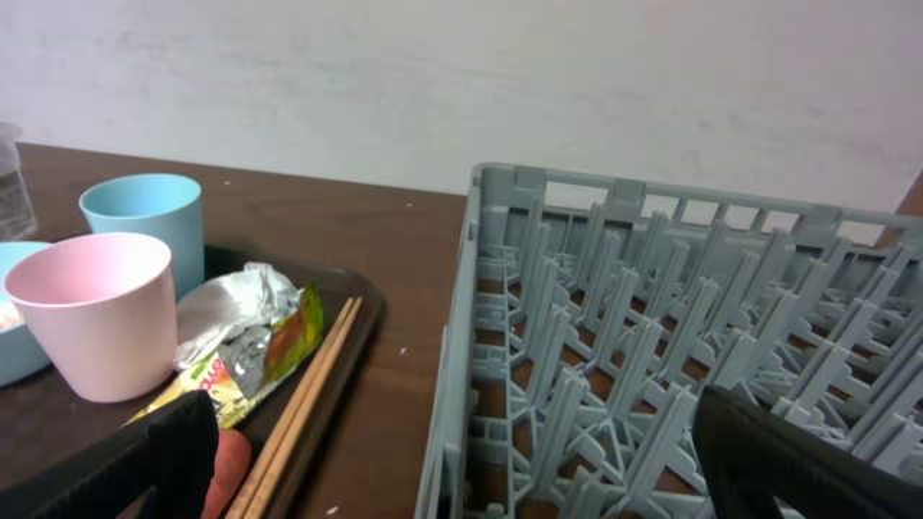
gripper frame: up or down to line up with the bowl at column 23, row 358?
down
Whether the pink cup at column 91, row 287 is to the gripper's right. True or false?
false
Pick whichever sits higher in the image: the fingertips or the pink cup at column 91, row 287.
the pink cup at column 91, row 287
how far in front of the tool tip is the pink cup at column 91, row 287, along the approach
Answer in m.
0.18 m
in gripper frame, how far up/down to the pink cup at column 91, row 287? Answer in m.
down by 0.07 m
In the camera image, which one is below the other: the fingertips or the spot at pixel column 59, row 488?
the spot at pixel column 59, row 488
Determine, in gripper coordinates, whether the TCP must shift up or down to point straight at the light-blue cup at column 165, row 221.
down
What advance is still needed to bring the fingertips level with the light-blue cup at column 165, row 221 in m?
0.23 m
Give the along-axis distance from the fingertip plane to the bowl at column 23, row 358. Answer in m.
0.15 m
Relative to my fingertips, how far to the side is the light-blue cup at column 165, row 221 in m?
left by 0.21 m
